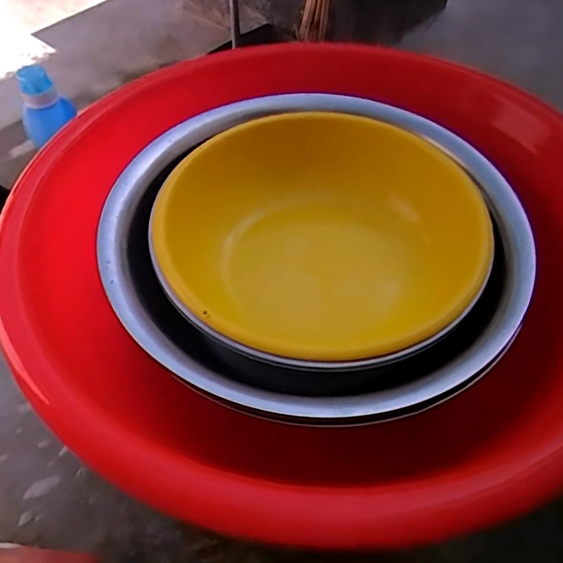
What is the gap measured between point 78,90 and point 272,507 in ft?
4.662

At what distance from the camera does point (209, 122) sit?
0.665 meters

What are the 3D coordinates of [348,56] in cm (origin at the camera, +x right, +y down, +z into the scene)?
(9.2, -30.9, 67.5)

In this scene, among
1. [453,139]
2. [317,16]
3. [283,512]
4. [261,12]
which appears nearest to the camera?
[283,512]

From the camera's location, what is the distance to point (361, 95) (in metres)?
0.674

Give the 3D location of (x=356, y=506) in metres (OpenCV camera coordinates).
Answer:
(0.048, 0.146, 0.319)

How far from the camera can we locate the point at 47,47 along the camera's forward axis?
1514 millimetres

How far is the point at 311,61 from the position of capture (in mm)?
683

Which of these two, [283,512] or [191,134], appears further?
[191,134]

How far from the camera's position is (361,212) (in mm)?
683

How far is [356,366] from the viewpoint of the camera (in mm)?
454

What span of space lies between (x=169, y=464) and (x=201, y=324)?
0.527 feet

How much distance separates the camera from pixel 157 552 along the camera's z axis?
0.692 metres

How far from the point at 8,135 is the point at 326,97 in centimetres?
91.1

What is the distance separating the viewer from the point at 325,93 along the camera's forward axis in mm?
686

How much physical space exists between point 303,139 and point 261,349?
13.61 inches

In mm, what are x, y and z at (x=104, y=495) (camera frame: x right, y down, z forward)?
(-263, 319, 733)

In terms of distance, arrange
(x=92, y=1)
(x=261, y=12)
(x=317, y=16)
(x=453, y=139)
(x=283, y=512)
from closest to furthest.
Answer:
(x=283, y=512) → (x=453, y=139) → (x=317, y=16) → (x=261, y=12) → (x=92, y=1)

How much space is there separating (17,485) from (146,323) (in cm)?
46.1

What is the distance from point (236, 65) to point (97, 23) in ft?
3.658

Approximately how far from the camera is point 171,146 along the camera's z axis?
636 mm

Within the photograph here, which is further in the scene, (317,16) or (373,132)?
(317,16)

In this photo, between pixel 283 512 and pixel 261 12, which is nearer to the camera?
pixel 283 512
